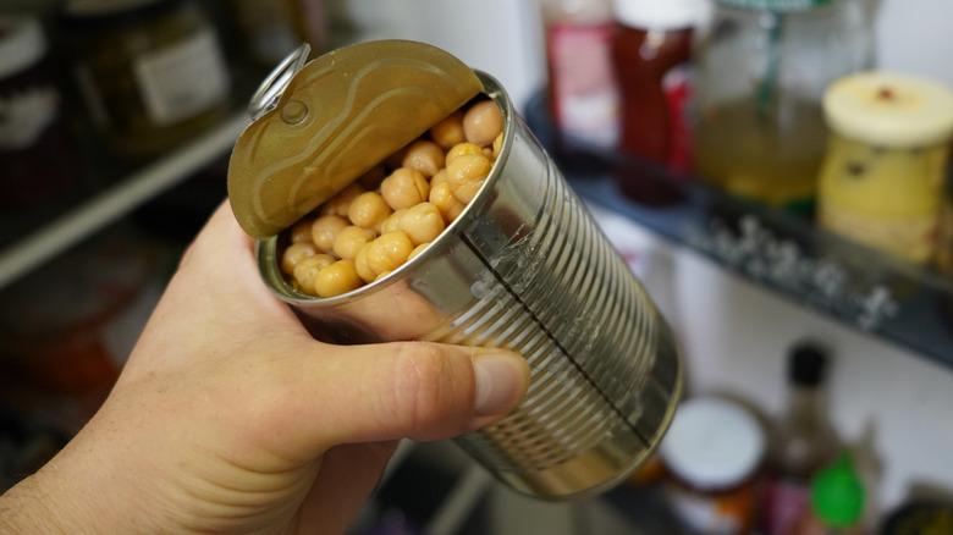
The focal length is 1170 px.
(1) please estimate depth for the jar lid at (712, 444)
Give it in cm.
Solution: The jar lid at (712, 444) sits about 62cm away.
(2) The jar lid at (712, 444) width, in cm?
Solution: roughly 6cm
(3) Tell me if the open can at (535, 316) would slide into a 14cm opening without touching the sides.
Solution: yes
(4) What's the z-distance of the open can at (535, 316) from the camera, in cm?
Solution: Around 32cm.
